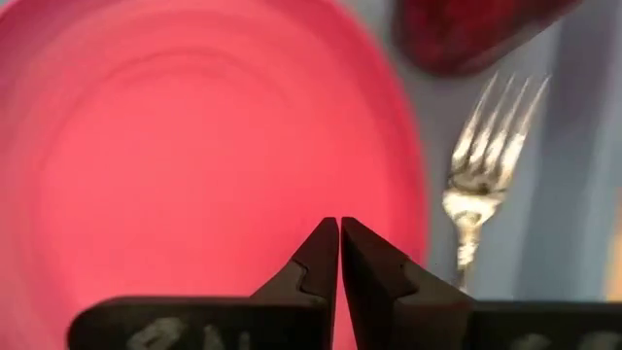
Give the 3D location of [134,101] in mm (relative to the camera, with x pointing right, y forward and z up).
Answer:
(-97, 173, 41)

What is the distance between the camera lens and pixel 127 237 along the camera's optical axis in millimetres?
166

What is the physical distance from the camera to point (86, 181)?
0.171 m

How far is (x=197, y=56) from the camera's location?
0.559ft

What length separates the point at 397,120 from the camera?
156 mm

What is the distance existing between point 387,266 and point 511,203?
107 mm

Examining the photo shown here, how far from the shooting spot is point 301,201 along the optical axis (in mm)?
158

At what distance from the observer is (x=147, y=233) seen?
16.5 centimetres

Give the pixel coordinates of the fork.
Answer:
(476, 169)

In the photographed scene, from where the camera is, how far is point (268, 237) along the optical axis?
6.19 inches

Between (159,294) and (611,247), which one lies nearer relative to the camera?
(611,247)

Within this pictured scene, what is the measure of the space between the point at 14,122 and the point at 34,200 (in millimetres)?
44

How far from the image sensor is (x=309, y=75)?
16.3 cm

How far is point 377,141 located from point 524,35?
73mm

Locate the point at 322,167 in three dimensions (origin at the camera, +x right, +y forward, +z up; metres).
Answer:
(0.006, 0.159, 0.004)

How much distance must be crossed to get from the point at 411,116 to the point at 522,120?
0.049m

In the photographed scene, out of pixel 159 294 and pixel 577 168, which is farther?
pixel 159 294

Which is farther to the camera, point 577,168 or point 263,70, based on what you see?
point 263,70
